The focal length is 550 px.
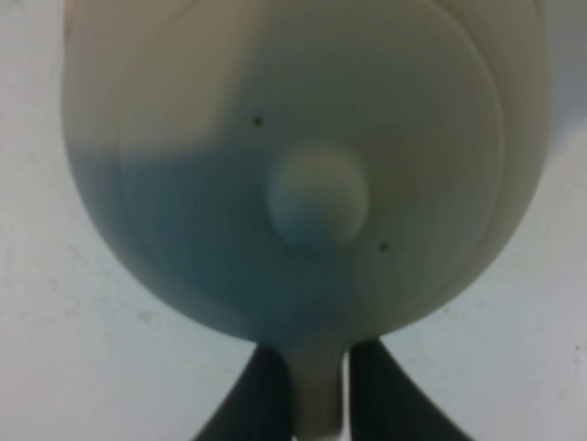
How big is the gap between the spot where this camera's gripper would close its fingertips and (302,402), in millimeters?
14

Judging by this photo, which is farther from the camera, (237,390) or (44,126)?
(44,126)

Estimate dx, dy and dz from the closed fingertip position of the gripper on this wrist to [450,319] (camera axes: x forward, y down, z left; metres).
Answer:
(0.069, 0.002, -0.049)

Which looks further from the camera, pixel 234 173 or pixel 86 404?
pixel 86 404

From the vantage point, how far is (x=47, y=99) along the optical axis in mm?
158

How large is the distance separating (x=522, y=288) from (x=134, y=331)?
132 millimetres

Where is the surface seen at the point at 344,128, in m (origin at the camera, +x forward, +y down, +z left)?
(0.088, -0.015, -0.008)

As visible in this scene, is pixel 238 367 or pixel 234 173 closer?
pixel 234 173

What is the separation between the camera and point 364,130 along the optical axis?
0.292 ft

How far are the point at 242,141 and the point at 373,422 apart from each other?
0.049 m

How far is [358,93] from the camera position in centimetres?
8.8

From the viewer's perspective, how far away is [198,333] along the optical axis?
7.62 inches

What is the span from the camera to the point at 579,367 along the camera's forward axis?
19.6cm

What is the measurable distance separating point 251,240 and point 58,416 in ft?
0.522

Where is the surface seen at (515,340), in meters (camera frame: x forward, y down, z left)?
(0.192, 0.040, -0.077)

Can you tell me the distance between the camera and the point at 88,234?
0.178m

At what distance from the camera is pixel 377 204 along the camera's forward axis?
3.64 inches

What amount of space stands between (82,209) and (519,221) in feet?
0.442

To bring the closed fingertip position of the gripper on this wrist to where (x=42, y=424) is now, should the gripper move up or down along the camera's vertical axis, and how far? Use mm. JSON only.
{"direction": "down", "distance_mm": 46}

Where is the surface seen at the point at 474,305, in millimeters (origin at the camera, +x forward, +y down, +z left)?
(187, 27, -61)

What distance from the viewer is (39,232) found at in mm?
178

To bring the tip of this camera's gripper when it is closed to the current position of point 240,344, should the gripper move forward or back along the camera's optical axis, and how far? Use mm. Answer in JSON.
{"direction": "forward", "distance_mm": 76}

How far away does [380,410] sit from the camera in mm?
87

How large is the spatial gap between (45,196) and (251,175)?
0.351 ft
